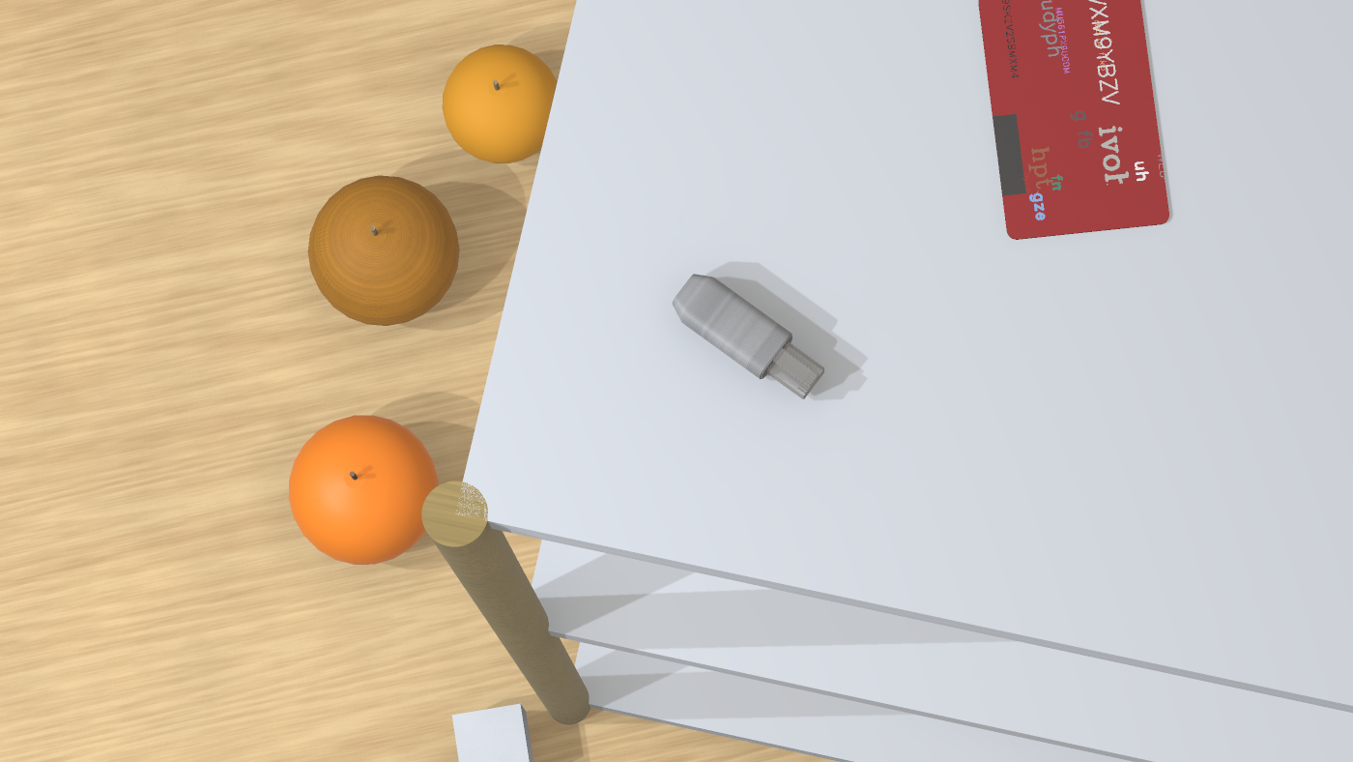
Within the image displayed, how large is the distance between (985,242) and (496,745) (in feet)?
1.898

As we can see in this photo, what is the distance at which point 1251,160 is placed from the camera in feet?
3.554

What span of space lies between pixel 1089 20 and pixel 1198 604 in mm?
199

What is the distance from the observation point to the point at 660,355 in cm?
107.6

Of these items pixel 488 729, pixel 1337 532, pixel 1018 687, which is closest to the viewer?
pixel 1337 532

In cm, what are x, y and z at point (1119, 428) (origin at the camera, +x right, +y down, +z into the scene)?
(14.5, 1.6, 106.6)

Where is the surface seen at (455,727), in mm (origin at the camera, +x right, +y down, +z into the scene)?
(-107, 168, 1583)

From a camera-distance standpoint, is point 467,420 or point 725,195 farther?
point 467,420

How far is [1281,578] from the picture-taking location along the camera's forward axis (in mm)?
1054

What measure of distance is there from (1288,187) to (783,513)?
20.0cm

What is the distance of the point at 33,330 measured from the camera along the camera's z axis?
166.6cm

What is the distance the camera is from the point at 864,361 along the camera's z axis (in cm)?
107.4

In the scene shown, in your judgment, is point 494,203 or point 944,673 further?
point 494,203

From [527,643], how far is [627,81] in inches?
11.88

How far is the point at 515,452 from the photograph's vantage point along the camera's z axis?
42.18 inches

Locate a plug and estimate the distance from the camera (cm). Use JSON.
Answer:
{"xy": [745, 334], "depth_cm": 106.5}

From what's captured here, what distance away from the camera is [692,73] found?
109.6 centimetres

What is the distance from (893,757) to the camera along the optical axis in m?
1.590
